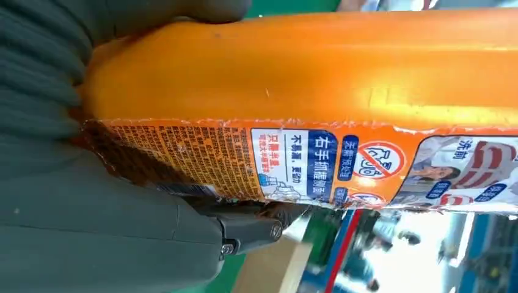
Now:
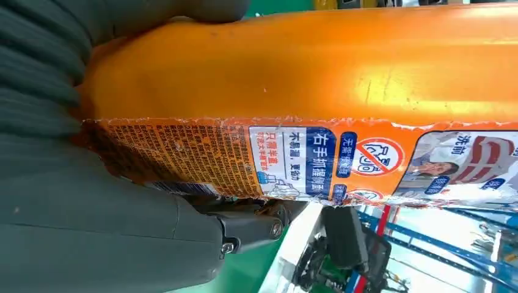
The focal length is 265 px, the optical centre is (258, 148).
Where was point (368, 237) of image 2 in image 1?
hidden
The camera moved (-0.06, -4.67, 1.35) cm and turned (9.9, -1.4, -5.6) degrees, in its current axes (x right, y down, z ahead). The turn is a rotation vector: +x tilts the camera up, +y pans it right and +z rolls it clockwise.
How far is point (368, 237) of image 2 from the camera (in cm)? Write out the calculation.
Match in image 1: hidden, so can't triangulate
Depth ≈ 185.8 cm
